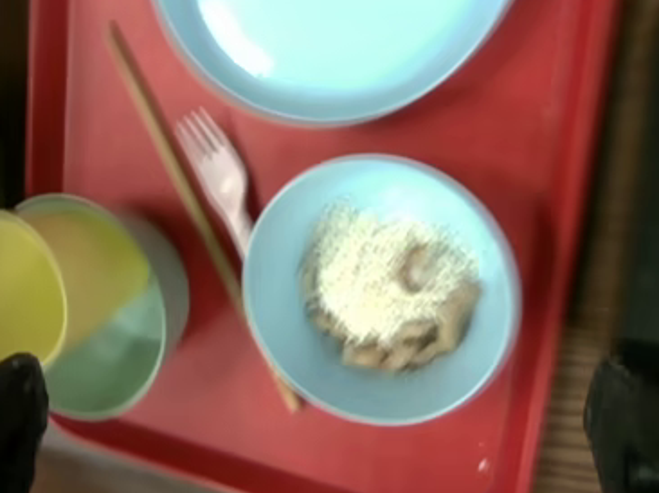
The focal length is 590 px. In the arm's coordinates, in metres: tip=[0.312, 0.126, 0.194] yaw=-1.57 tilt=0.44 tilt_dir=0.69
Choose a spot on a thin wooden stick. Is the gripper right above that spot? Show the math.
Thin wooden stick: pixel (130, 71)
Spot straight below the gripper: (430, 211)
Gap right in the image ≈ -0.170 m
Gap up in the image ≈ 0.068 m
Image right, in the arm's axes = (cos(yaw), sin(yaw)) = (cos(-1.57), sin(-1.57)) = (0.001, -1.000)
Image up, in the arm's axes = (-sin(yaw), cos(yaw)) = (1.000, 0.001)
Move = gap right × image right + gap up × image up = -0.170 × (0.001, -1.000) + 0.068 × (1.000, 0.001) = (0.068, 0.170) m
Target = tip + move = (0.312, 0.126) + (0.068, 0.170) = (0.380, 0.296) m
Length of the move = √(0.068² + 0.170²) = 0.183 m
Lined up (within 0.02 m)? 0.183 ≥ 0.02, so no
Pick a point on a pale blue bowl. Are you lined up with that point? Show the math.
Pale blue bowl: pixel (389, 186)
Spot straight below the gripper: (430, 211)
Gap right in the image ≈ -0.019 m
Gap up in the image ≈ 0.011 m
Image right, in the arm's axes = (cos(yaw), sin(yaw)) = (cos(-1.57), sin(-1.57)) = (0.001, -1.000)
Image up, in the arm's axes = (-sin(yaw), cos(yaw)) = (1.000, 0.001)
Move = gap right × image right + gap up × image up = -0.019 × (0.001, -1.000) + 0.011 × (1.000, 0.001) = (0.011, 0.019) m
Target = tip + move = (0.312, 0.126) + (0.011, 0.019) = (0.323, 0.145) m
Length of the move = √(0.011² + 0.019²) = 0.022 m
Lined up (within 0.02 m)? 0.022 ≥ 0.02, so no
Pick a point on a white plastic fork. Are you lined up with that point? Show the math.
White plastic fork: pixel (206, 144)
Spot straight below the gripper: (430, 211)
Gap right in the image ≈ -0.121 m
Gap up in the image ≈ 0.027 m
Image right, in the arm's axes = (cos(yaw), sin(yaw)) = (cos(-1.57), sin(-1.57)) = (0.001, -1.000)
Image up, in the arm's axes = (-sin(yaw), cos(yaw)) = (1.000, 0.001)
Move = gap right × image right + gap up × image up = -0.121 × (0.001, -1.000) + 0.027 × (1.000, 0.001) = (0.027, 0.121) m
Target = tip + move = (0.312, 0.126) + (0.027, 0.121) = (0.339, 0.247) m
Length of the move = √(0.027² + 0.121²) = 0.124 m
Lined up (within 0.02 m)? 0.124 ≥ 0.02, so no
